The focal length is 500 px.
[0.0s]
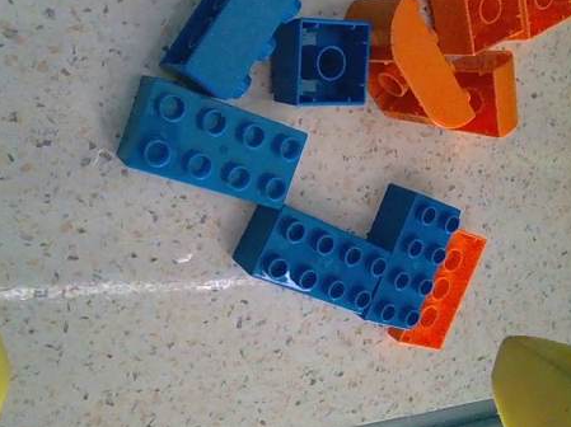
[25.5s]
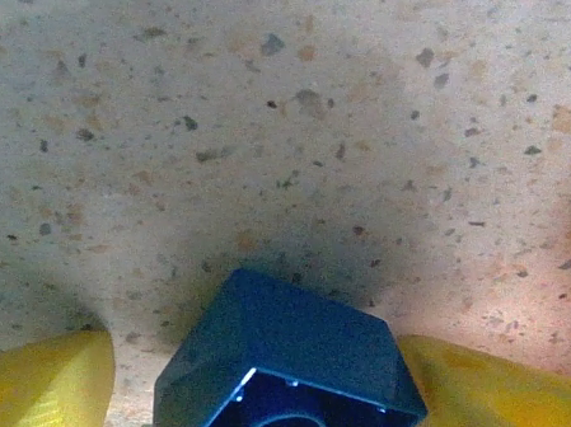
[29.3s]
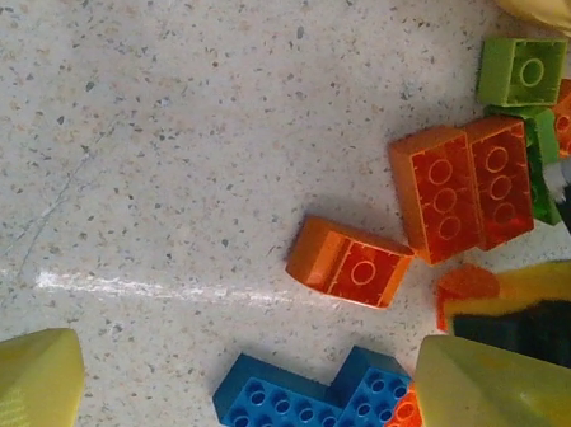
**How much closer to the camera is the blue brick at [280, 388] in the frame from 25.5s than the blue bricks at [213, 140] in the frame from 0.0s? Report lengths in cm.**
10.0 cm

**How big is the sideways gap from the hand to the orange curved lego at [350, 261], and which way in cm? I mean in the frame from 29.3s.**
Right: 4.9 cm

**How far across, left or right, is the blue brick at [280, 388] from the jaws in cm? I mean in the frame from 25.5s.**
Right: 0.5 cm

